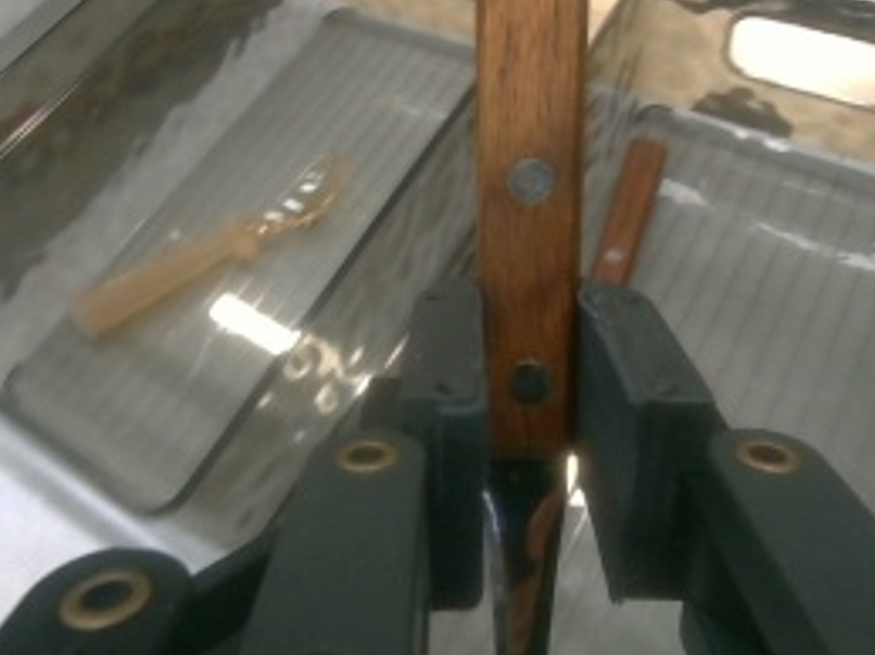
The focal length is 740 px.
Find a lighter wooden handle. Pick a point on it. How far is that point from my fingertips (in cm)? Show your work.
Where the fingertips would meet: pixel (519, 330), depth ~ 11.2 cm
Lighter wooden handle: pixel (136, 288), depth ~ 30.8 cm
Forward = object depth - fingertip depth = 30.8 - 11.2 = 19.6 cm
Right of the fingertips ~ -14.5 cm
Down from the fingertips ~ -0.6 cm
Total distance = sqrt(forward**2 + right**2 + down**2) = sqrt(19.6**2 + (-14.5)**2 + (-0.6)**2) = 24.4 cm
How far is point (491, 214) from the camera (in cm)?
8.4
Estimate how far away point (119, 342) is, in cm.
31.1
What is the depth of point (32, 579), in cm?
26.5
